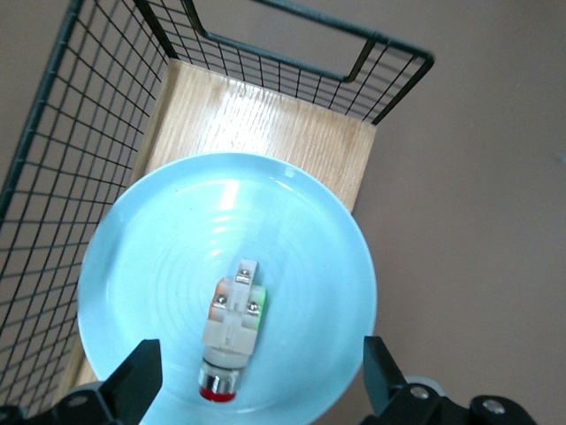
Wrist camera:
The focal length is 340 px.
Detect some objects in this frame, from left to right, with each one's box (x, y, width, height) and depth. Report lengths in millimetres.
- wooden board: [57, 60, 319, 339], 240 mm
- light blue plate: [78, 153, 299, 272], 233 mm

